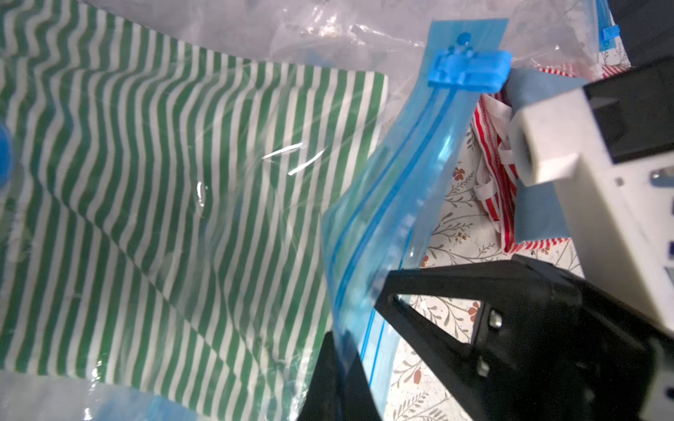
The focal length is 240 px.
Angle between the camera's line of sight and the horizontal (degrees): 73
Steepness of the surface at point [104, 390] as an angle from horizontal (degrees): 0
